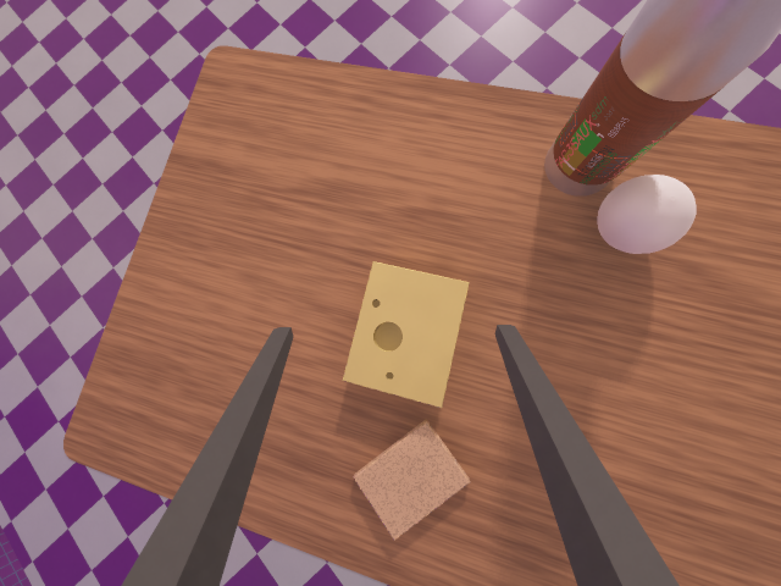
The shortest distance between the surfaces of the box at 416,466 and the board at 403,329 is 1.1 cm.
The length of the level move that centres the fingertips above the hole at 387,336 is 0.9 cm.
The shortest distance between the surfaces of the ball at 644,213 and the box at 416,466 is 14.9 cm.
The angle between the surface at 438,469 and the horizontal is 0°.
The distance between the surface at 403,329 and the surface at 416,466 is 8.1 cm.
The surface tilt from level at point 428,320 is 0°.
